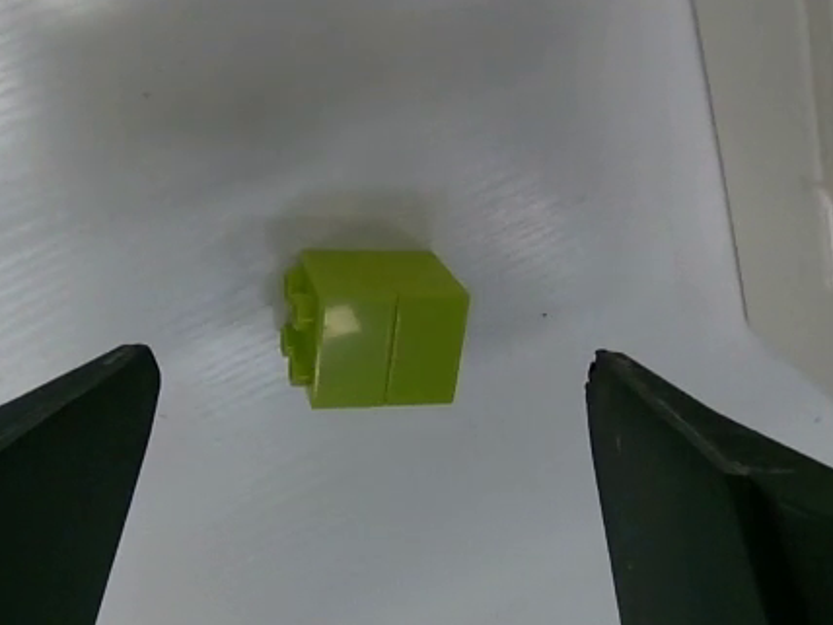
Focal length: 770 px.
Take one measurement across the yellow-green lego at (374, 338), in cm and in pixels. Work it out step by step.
Physical size: about 4.2 cm
Edges: (373, 405), (376, 251)
Size in the image = sqrt((376 - 373)^2 + (405 - 251)^2) = 154 px
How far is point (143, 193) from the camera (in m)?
0.191
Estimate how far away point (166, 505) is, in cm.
22.7
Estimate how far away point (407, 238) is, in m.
0.215
